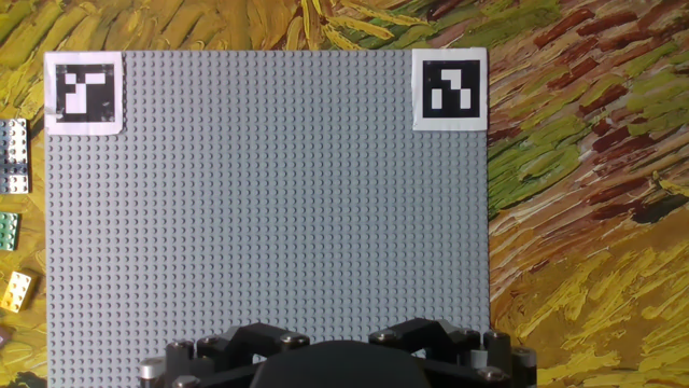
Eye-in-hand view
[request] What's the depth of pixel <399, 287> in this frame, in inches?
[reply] 16.6
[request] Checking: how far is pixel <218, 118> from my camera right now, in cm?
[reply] 41.8
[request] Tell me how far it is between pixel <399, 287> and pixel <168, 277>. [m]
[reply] 0.199
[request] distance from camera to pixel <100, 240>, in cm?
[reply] 41.7
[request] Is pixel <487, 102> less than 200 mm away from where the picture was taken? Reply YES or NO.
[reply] NO.
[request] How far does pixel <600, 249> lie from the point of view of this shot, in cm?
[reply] 42.5
